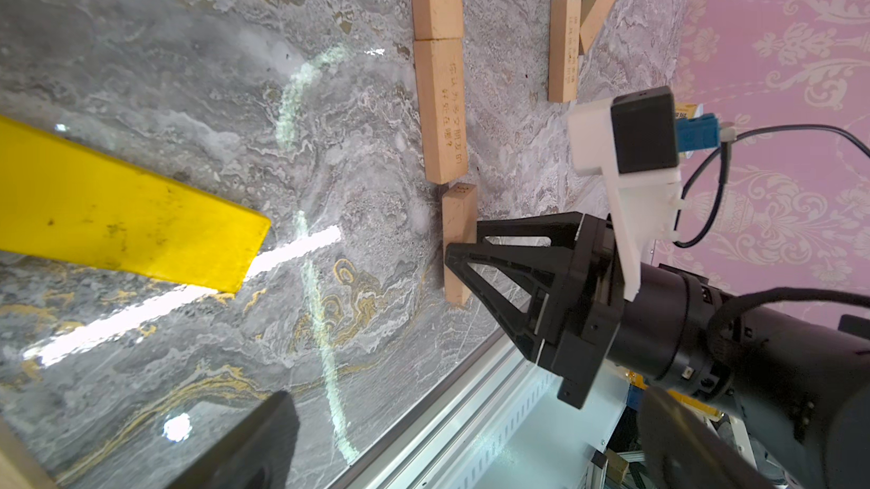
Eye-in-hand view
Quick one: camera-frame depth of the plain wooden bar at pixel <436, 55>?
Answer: 18.7 centimeters
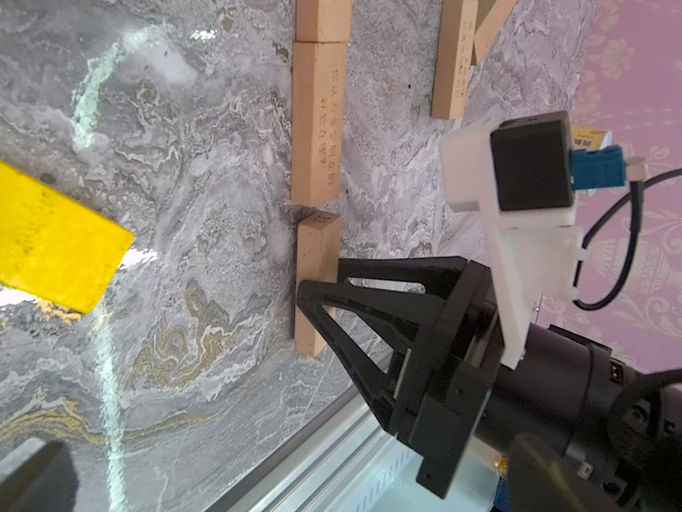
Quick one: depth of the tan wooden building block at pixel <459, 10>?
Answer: 29.7 centimeters
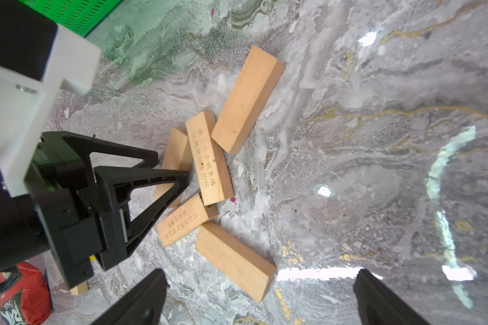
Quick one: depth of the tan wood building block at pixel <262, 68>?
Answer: 14.0 centimeters
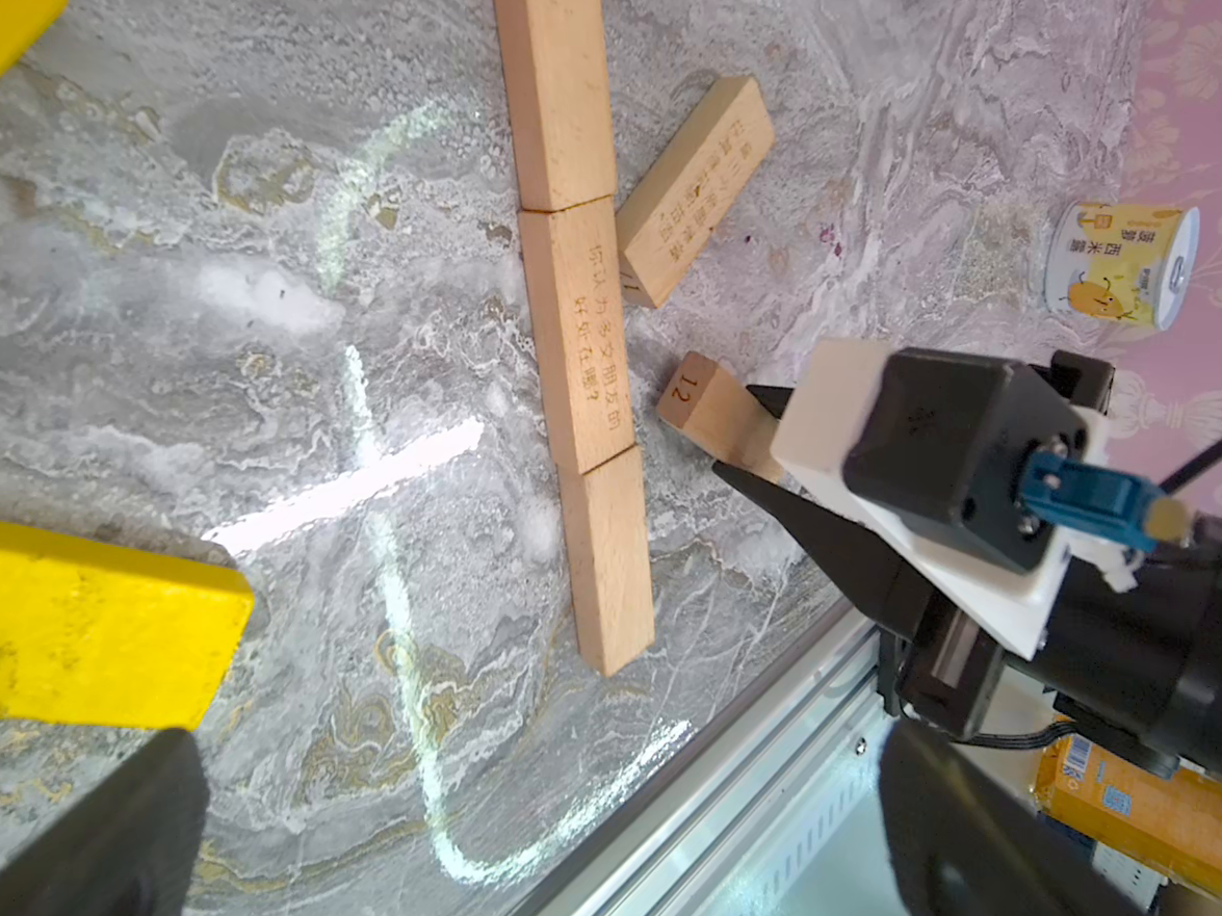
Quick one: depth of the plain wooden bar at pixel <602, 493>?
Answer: 22.0 centimeters
